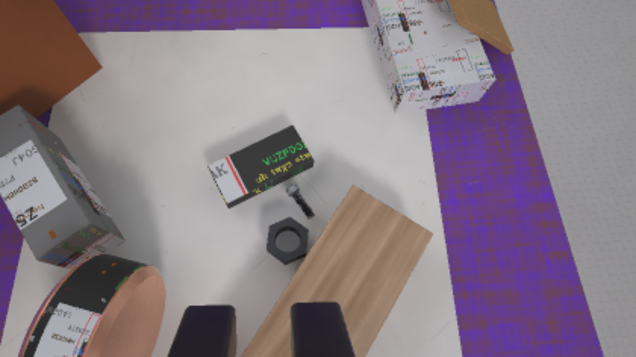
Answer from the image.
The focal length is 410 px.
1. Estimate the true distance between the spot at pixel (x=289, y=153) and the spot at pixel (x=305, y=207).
39 millimetres.
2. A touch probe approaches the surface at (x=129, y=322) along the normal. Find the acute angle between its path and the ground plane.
0°.
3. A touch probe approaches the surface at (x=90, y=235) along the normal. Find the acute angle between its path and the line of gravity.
89°.
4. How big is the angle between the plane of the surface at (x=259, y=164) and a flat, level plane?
0°.
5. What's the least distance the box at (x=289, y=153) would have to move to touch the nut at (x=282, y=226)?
26 millimetres.
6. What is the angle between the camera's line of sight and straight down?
20°.
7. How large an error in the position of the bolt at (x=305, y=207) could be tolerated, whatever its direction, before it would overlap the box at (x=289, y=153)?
7 millimetres.
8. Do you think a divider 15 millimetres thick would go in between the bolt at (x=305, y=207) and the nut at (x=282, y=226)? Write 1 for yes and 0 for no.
0
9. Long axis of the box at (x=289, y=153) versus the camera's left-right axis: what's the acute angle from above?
29°.
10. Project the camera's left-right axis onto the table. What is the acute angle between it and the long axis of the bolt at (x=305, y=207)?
55°.
